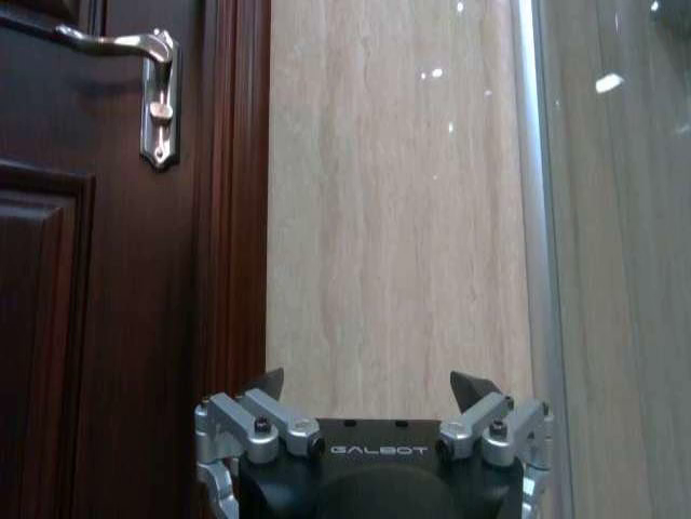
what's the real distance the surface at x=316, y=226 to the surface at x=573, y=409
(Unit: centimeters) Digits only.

48.5

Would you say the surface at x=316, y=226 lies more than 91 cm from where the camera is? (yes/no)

no

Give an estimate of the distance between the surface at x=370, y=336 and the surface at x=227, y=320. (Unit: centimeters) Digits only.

18.2

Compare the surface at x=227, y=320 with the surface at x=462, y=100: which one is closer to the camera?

surface at x=227, y=320

